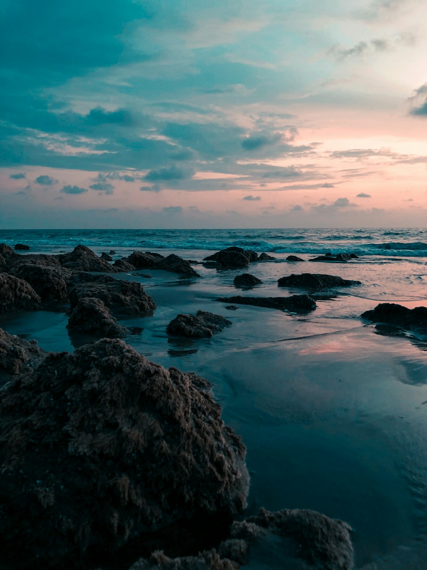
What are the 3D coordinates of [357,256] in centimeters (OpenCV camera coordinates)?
(909, -181, 2459)

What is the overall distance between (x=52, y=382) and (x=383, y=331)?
16.9ft

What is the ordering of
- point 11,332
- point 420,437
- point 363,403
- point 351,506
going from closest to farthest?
point 351,506, point 420,437, point 363,403, point 11,332

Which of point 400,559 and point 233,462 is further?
point 233,462

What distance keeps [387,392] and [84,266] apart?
10307 mm

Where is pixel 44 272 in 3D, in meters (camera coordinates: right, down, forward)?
(-3.30, -0.25, 7.57)

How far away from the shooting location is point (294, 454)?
262cm

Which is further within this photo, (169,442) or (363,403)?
(363,403)

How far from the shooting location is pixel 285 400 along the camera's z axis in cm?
340

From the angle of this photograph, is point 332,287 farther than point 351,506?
Yes

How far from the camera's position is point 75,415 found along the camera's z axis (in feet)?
6.87

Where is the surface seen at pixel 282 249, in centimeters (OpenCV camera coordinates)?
(551, -281, 3123)

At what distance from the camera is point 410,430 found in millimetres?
2896

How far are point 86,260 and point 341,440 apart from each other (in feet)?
36.6

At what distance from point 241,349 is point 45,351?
2275 millimetres

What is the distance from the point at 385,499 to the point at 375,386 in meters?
1.64

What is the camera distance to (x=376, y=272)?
15641 mm

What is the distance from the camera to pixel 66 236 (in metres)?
59.8

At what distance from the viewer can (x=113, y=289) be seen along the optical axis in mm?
7098

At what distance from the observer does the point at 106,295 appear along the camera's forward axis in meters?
6.59

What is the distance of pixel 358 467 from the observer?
248 centimetres

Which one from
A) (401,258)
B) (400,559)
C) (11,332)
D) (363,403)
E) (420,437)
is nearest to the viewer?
(400,559)

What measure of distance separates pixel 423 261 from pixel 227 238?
27026mm
